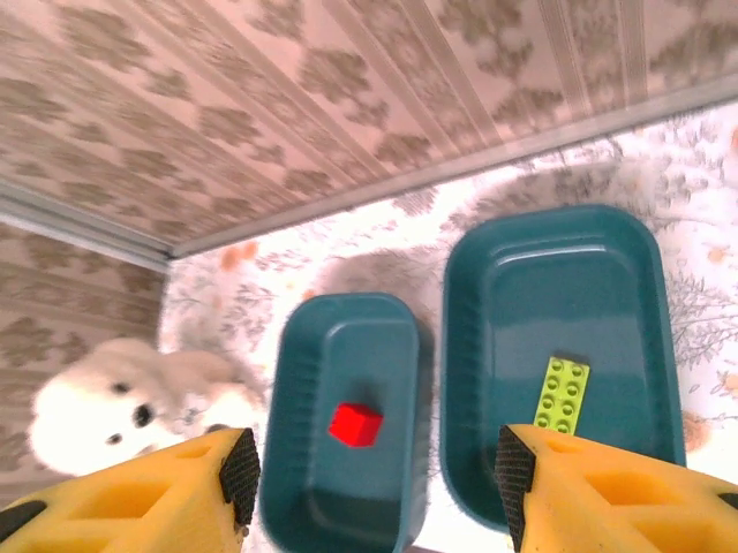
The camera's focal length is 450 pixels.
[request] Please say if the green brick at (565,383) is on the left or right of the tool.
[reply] Right.
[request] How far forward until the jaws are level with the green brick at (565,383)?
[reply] Approx. 22.9 cm.
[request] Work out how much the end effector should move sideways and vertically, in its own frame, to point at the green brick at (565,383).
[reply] Right by 16.1 cm, down by 16.6 cm.
